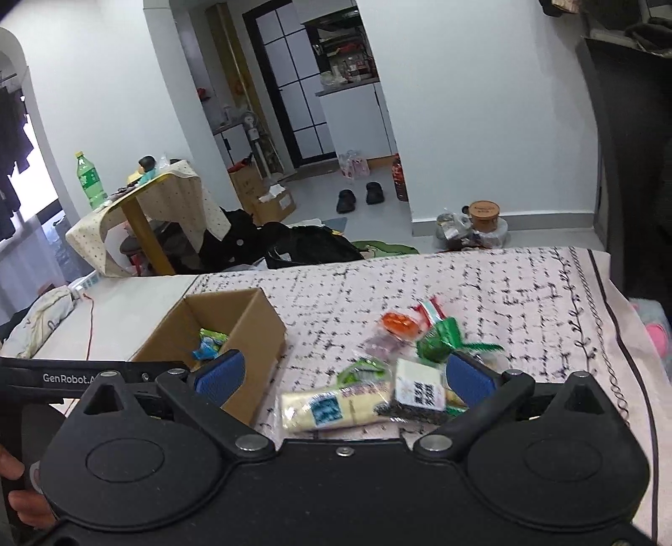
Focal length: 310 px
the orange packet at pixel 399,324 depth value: 371 mm.
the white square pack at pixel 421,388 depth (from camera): 271 mm.
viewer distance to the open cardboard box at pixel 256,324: 371 mm.
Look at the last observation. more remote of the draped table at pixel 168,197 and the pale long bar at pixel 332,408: The draped table.
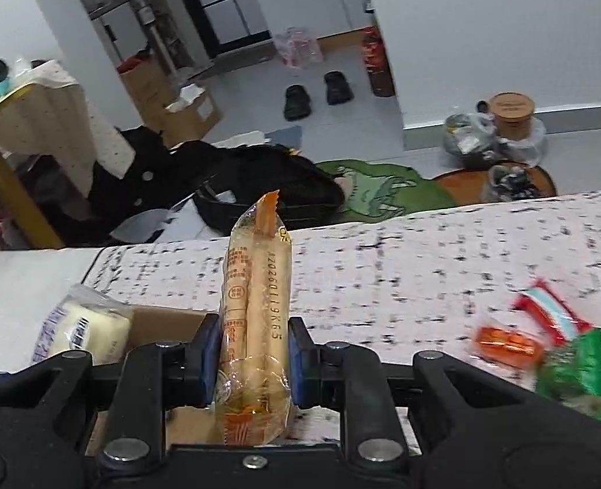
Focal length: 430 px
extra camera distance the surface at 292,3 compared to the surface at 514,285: 1885 mm.
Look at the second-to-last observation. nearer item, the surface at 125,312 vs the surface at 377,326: The surface at 377,326.
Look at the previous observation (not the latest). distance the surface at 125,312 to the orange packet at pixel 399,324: 728 mm.
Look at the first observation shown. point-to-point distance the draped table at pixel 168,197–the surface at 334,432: 1373 mm.
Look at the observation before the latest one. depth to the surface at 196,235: 1383 mm.
